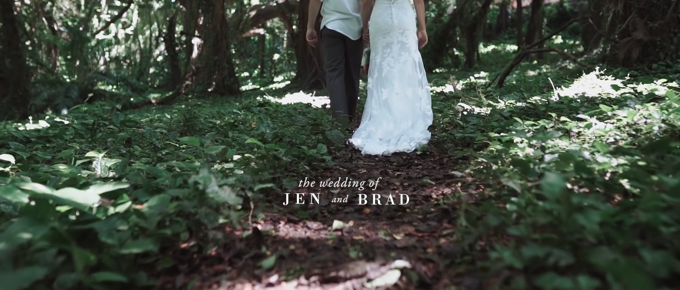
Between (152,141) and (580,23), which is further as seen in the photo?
(580,23)

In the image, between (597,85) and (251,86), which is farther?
(251,86)

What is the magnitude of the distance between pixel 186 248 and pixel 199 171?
281mm

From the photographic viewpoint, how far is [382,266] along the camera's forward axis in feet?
4.40

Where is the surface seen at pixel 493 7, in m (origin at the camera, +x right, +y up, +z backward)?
(7.69, 6.89, -21.36)

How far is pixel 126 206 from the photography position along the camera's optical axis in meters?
1.42

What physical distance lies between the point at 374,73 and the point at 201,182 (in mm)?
2228

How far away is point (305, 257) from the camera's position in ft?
4.67

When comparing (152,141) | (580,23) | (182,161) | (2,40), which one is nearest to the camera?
(182,161)

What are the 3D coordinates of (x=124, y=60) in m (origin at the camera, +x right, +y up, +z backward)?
(-8.93, 3.50, -17.64)

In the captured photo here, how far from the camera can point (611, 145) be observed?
2.02 metres

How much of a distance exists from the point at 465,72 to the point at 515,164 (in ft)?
28.8

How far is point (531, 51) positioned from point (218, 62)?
16.9ft

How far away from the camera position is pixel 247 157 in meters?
2.13

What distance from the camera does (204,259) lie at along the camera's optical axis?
1398 millimetres

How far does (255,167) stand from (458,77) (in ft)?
24.3

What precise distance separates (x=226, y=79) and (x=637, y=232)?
7.38 m

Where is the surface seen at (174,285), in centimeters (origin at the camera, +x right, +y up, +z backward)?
(-50, -42, -128)

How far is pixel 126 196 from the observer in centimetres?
147

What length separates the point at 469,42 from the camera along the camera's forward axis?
37.0ft

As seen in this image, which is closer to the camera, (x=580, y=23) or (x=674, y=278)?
(x=674, y=278)

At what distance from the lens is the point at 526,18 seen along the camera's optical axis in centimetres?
1988

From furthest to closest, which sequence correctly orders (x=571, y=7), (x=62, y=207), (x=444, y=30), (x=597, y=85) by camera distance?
(x=571, y=7)
(x=444, y=30)
(x=597, y=85)
(x=62, y=207)
